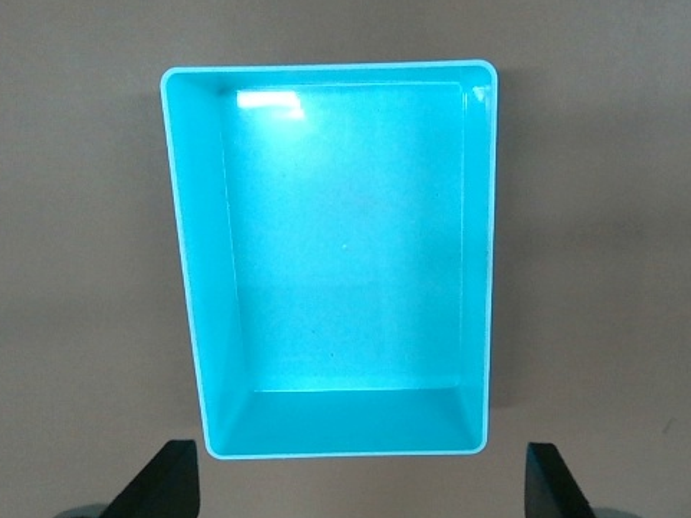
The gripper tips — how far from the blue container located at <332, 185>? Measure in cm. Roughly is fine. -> 38 centimetres
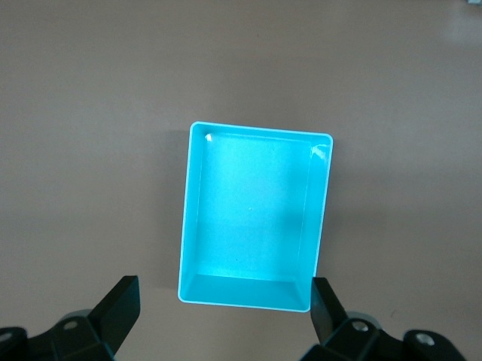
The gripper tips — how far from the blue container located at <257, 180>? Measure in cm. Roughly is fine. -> 44 centimetres
